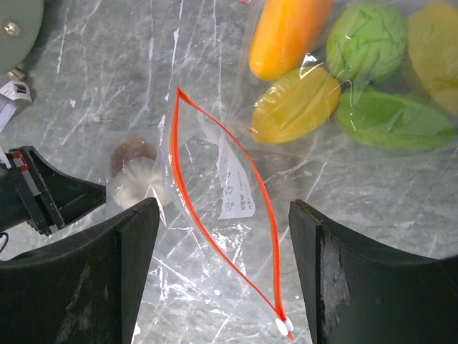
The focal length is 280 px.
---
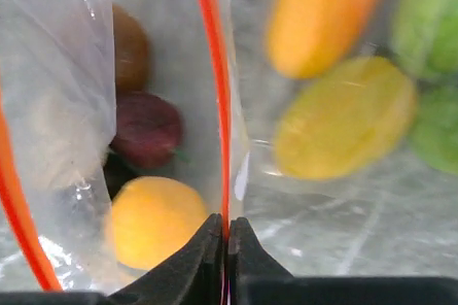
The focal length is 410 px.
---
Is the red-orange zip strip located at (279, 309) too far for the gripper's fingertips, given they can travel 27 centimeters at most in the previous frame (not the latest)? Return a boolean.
False
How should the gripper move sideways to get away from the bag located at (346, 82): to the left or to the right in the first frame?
left
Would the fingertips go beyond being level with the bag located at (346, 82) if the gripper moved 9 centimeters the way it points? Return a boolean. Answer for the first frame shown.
False
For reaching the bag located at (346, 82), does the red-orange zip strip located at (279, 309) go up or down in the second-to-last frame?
up
